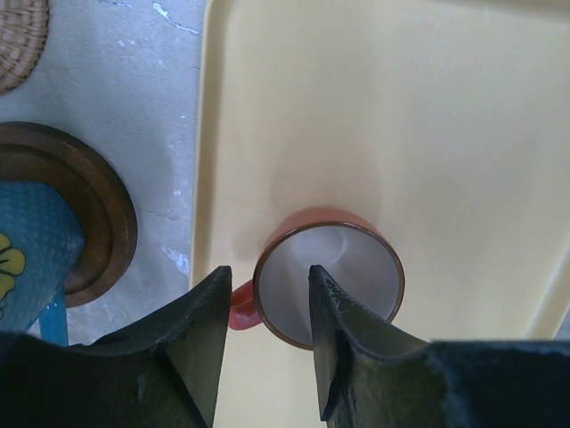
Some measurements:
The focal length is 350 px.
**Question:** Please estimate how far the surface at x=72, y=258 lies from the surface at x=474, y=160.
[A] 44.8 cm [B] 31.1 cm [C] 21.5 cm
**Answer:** C

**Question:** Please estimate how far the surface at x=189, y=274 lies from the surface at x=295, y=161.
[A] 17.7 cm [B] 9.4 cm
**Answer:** B

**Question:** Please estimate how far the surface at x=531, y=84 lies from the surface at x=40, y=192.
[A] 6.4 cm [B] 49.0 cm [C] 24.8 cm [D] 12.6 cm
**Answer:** C

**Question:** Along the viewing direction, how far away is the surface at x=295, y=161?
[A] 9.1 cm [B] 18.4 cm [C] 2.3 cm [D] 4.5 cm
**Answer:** B

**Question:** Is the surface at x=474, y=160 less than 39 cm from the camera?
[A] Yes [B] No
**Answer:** A

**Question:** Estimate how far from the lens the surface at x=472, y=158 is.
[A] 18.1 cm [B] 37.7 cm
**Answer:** A

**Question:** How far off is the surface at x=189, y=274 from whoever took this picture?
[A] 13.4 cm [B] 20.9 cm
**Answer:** B

